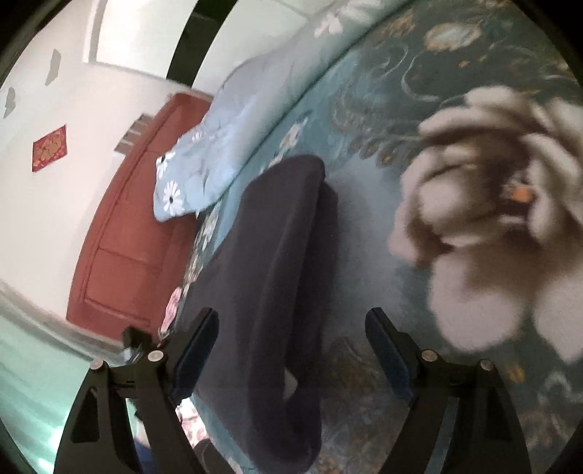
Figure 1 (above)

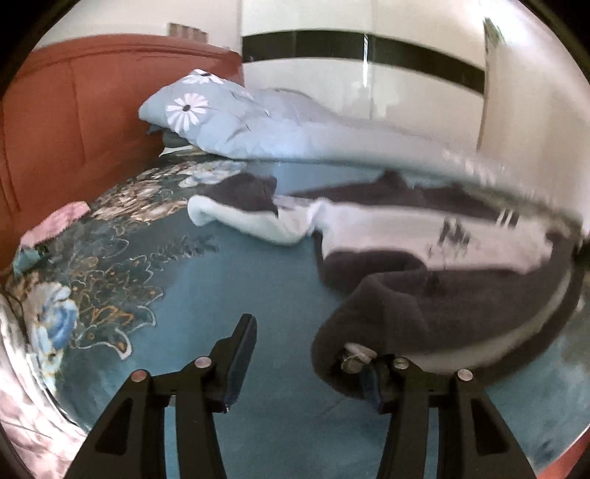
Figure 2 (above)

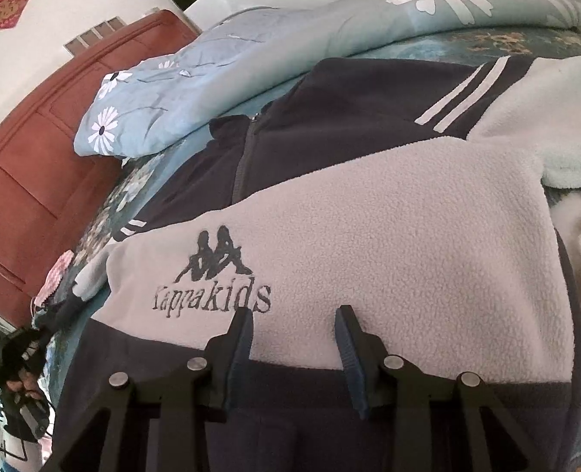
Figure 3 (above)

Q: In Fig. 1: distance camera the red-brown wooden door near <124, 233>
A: Depth: 902 mm.
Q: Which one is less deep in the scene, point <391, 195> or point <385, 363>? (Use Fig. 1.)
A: Point <385, 363> is closest.
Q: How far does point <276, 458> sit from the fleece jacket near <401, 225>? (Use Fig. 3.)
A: Just about 115 mm.
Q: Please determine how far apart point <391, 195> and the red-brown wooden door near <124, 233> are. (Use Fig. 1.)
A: roughly 1187 mm
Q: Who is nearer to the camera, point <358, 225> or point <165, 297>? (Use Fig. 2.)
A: The nearer one is point <165, 297>.
